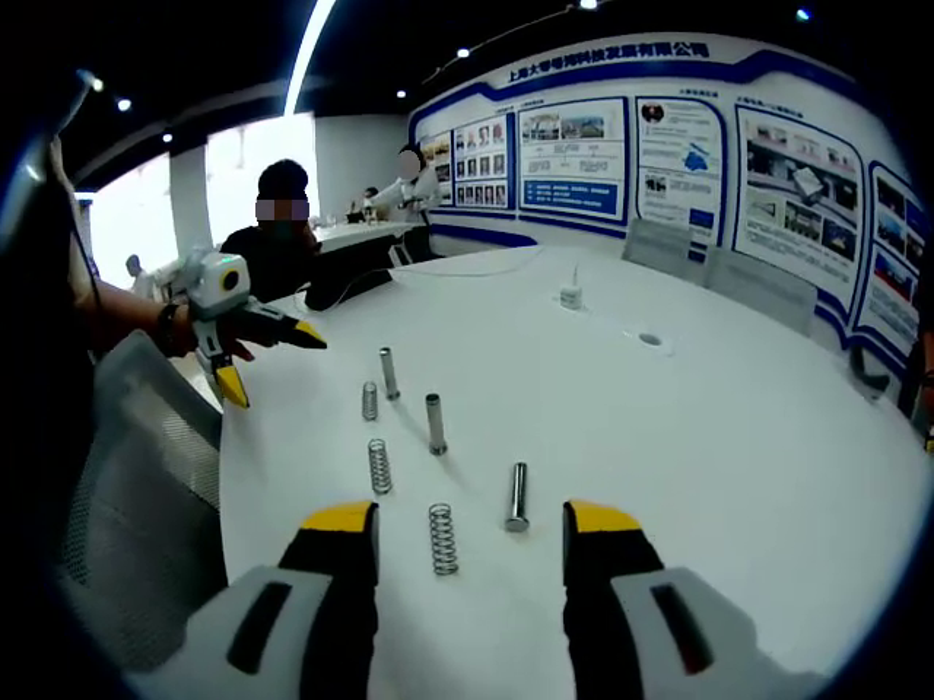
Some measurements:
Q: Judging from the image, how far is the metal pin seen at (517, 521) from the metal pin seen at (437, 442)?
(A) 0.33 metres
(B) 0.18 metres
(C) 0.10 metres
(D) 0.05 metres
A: (C) 0.10 metres
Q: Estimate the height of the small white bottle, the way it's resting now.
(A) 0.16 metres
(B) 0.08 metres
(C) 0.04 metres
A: (C) 0.04 metres
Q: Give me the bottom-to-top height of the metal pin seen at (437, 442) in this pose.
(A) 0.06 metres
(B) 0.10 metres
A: (A) 0.06 metres
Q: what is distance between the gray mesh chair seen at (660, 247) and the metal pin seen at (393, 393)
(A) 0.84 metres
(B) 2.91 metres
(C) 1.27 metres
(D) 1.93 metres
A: (D) 1.93 metres
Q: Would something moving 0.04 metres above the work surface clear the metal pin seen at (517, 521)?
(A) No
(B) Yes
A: (B) Yes
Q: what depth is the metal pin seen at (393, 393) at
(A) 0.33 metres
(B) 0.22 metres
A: (A) 0.33 metres
